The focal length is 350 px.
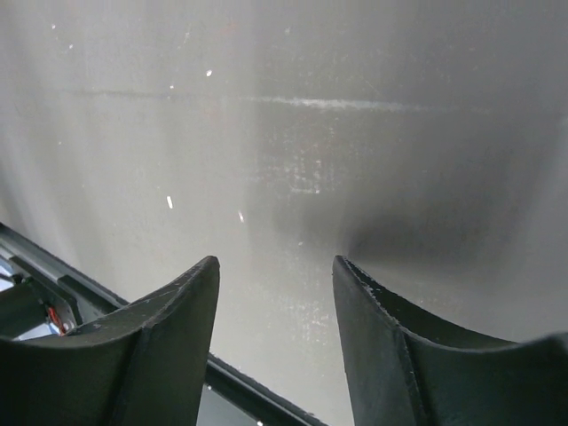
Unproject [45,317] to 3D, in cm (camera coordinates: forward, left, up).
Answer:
(45.5, 31.5, -13.4)

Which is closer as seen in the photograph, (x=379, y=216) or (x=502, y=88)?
(x=502, y=88)

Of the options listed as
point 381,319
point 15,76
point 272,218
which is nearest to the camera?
point 381,319

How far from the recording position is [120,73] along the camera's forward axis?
20.6 centimetres

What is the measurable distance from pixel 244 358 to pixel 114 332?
0.178 metres

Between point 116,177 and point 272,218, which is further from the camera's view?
point 116,177

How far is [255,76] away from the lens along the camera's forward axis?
14.9 centimetres

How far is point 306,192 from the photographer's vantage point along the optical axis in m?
0.153

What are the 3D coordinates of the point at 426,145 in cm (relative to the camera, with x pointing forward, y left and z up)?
(11.7, -4.8, 2.4)

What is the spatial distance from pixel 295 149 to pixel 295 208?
2.7cm

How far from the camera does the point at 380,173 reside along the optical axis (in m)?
0.130

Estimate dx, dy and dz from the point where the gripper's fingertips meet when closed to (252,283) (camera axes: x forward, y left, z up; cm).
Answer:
(5.0, 1.4, -1.9)

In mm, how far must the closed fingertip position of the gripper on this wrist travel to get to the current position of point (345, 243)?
31

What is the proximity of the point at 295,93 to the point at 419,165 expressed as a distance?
0.056 metres

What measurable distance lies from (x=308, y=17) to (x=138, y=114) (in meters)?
0.128

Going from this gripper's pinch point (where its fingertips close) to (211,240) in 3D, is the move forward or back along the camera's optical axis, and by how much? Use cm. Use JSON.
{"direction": "forward", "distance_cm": 6.0}

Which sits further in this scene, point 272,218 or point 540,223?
point 272,218

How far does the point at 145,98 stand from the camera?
19.9cm

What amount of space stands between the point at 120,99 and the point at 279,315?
16.3 cm

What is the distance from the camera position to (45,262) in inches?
17.84

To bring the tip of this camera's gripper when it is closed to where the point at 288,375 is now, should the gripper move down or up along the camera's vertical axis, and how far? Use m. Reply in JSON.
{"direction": "down", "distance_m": 0.077}

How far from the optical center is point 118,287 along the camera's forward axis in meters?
0.323

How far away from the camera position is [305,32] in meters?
0.128

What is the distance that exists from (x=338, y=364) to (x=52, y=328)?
0.461 meters

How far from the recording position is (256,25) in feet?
0.457

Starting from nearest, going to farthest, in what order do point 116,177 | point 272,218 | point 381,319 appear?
1. point 381,319
2. point 272,218
3. point 116,177

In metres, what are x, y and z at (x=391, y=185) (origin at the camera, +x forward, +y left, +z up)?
(0.129, -0.040, 0.011)
